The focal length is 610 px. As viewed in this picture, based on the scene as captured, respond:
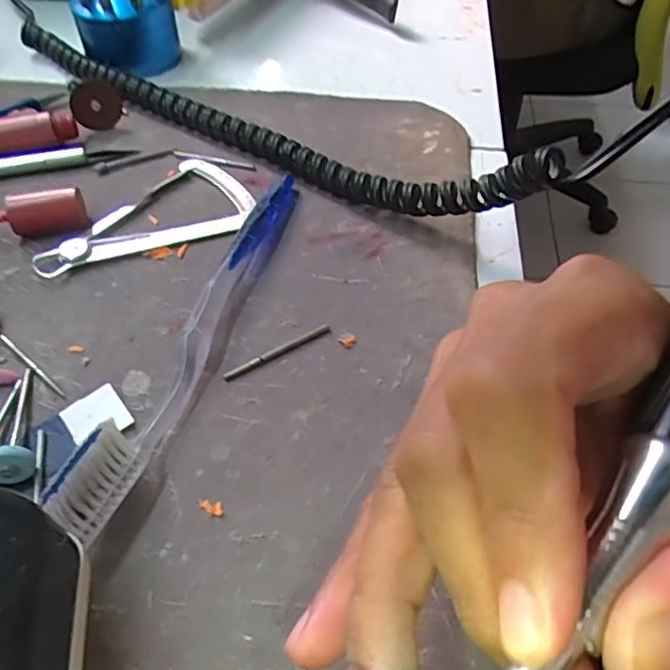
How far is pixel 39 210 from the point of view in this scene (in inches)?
10.27

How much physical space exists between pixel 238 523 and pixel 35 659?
2.75 inches

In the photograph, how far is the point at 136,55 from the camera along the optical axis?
369mm

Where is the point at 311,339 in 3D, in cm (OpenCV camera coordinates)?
(-0.9, 0.2, 23.2)

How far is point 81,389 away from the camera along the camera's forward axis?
0.712 feet

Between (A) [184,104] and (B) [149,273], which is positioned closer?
(B) [149,273]

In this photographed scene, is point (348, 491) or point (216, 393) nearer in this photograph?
point (348, 491)

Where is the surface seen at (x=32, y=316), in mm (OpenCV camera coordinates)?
(-119, -7, 241)

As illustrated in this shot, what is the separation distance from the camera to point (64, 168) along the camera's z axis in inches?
11.95

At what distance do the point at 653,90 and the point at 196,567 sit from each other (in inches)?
50.17

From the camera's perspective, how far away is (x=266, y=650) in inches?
6.37

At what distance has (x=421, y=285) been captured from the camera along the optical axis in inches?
9.90

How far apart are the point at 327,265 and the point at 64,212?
0.380 ft

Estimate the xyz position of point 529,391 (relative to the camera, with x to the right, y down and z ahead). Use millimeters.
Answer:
(32, 9, 100)

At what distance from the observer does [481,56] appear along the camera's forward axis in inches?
15.53

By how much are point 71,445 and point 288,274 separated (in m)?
0.11

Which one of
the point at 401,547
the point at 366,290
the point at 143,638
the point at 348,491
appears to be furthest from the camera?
the point at 366,290

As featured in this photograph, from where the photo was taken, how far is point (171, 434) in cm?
20.5

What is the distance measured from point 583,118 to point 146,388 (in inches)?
66.49

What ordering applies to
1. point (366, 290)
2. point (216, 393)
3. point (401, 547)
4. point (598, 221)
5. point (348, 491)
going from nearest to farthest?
point (401, 547) < point (348, 491) < point (216, 393) < point (366, 290) < point (598, 221)

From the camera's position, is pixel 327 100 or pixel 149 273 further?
pixel 327 100

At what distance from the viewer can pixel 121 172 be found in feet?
0.99

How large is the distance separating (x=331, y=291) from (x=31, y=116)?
185 mm
